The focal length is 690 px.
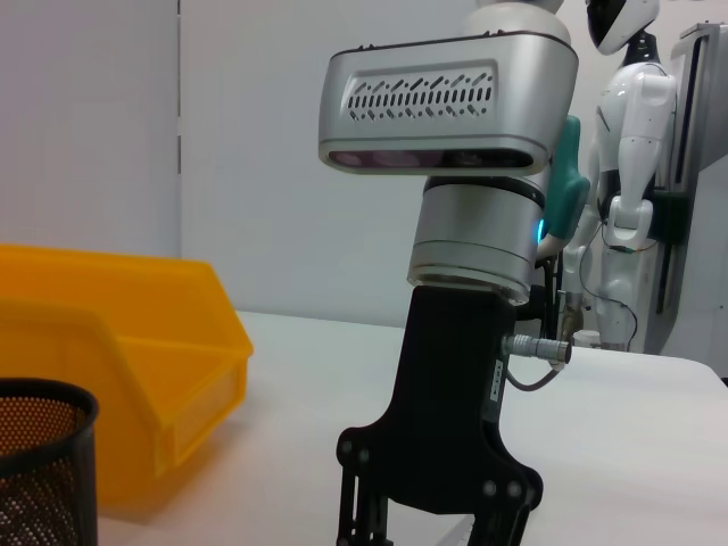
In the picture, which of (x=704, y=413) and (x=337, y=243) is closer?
(x=704, y=413)

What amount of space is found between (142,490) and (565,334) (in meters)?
2.072

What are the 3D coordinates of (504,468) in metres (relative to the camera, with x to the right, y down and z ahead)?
(0.054, 0.070, 0.252)

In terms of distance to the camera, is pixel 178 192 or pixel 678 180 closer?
pixel 178 192

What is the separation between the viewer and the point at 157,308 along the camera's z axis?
488mm

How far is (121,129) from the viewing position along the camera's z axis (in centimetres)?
69.1

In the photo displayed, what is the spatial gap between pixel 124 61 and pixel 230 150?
157mm

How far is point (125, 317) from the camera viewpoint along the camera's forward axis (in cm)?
49.4

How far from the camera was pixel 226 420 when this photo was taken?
512 mm

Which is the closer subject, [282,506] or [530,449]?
[282,506]

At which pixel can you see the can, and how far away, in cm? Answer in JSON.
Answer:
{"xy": [48, 484], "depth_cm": 24.5}

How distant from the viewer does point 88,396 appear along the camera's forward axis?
0.282 m

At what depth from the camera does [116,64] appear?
2.205 ft

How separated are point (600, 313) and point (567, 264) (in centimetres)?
28.7

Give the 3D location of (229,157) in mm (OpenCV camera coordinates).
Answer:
(-147, -137, 804)

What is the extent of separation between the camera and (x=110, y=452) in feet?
1.219

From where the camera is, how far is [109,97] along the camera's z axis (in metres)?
0.665

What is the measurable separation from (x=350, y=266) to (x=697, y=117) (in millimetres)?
1529
